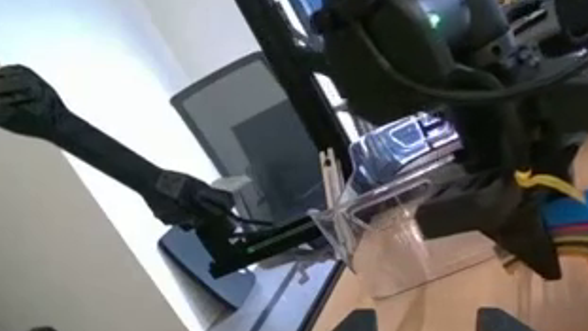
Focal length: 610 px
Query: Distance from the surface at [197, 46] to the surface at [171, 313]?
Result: 4.9 feet or so.
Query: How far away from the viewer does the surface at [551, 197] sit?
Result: I'd estimate 1.2 feet.
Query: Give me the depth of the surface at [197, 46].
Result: The surface at [197, 46] sits about 11.9 feet away.
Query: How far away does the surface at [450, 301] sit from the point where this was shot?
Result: 1.6 feet or so.
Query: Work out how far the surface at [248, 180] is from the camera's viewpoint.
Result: Somewhere near 7.0 feet.
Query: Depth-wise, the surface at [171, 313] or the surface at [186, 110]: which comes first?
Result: The surface at [186, 110] is the nearer one.
